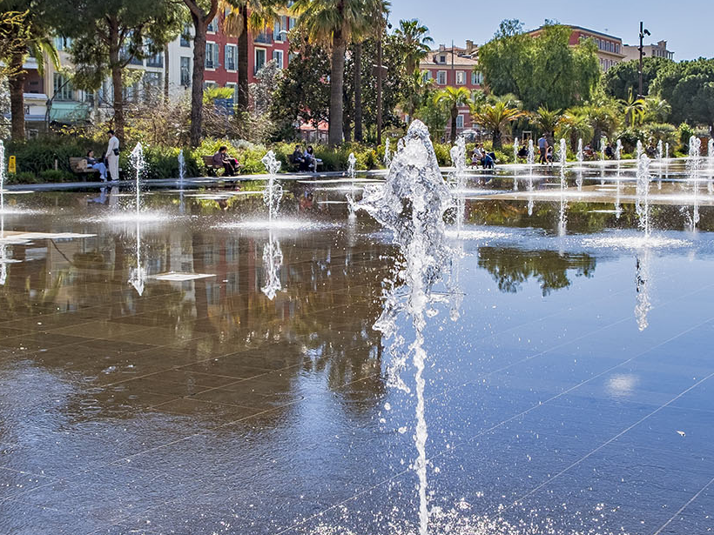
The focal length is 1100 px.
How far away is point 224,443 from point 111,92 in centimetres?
6165

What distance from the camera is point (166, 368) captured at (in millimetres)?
7040

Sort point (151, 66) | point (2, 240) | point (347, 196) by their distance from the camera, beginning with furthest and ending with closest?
1. point (151, 66)
2. point (347, 196)
3. point (2, 240)

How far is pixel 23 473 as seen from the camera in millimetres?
4928

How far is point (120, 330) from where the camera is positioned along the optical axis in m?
8.34

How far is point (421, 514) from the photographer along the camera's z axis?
4161 millimetres

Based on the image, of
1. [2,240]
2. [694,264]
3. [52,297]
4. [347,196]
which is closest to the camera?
[52,297]

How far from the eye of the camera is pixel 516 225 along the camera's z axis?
18.0 m

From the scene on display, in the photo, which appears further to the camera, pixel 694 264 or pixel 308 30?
pixel 308 30

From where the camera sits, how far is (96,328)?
27.6ft

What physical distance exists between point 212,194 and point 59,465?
22.7m

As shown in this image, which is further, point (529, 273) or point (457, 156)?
point (457, 156)

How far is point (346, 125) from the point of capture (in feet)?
189

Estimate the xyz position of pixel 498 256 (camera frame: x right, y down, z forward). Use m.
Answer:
(1.71, -0.14, 13.33)

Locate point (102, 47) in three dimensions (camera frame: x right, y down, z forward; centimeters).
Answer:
(-1017, -880, 4369)

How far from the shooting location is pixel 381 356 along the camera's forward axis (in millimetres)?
7486

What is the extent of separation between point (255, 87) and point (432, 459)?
180 feet

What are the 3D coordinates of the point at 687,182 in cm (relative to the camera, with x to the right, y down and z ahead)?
(1090, -282, 3649)

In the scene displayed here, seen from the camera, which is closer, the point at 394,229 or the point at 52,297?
the point at 52,297

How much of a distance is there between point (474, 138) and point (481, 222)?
6070 centimetres

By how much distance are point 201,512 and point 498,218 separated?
1560 centimetres

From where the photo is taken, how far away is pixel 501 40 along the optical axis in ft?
248

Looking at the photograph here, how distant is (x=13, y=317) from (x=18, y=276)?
8.42 feet
